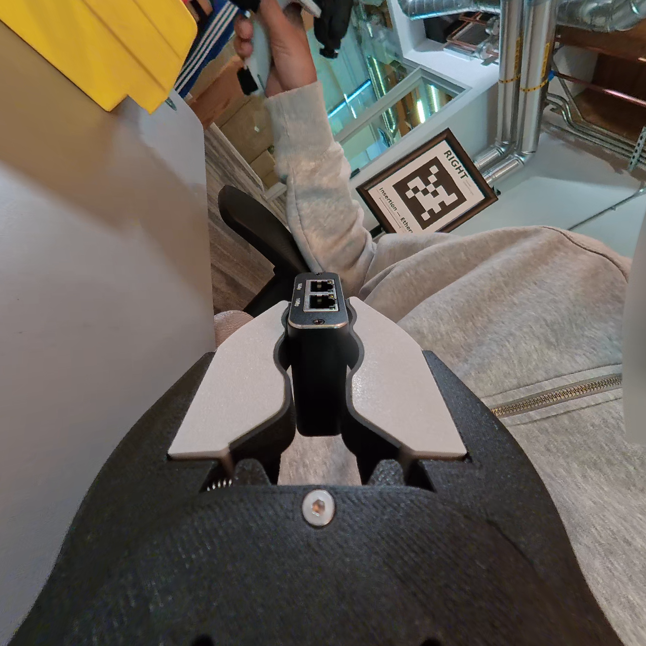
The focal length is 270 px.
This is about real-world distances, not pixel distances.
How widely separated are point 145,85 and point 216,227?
6.613 feet

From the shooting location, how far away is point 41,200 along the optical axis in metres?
0.137

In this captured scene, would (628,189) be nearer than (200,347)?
No

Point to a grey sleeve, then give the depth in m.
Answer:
[314,181], 0.352 m

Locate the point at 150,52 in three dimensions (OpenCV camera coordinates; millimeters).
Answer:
(-128, -200, 201)

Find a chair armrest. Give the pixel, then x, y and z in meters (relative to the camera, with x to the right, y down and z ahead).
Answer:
(255, 223), at (-0.079, -0.115, 0.314)

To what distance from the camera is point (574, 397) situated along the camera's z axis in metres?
0.194

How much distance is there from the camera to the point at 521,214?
2468mm

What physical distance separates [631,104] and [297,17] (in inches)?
137.01

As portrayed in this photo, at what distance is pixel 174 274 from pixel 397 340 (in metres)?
0.171

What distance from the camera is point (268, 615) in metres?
0.039

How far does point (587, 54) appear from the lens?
2255 millimetres

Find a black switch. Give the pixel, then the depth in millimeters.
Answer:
(316, 377), 108 millimeters

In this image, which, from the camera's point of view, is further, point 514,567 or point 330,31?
point 330,31

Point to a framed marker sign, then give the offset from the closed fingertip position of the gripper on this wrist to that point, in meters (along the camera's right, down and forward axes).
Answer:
(426, 185), offset (0.289, -0.371, 0.606)

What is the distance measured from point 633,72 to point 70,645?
148.51 inches

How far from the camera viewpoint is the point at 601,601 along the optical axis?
14.0 centimetres

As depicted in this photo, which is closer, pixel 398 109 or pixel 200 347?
pixel 200 347

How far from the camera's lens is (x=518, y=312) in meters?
0.244

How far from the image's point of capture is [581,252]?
0.263 m

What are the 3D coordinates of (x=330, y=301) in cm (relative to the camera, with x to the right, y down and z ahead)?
(0.3, -0.9, 11.4)
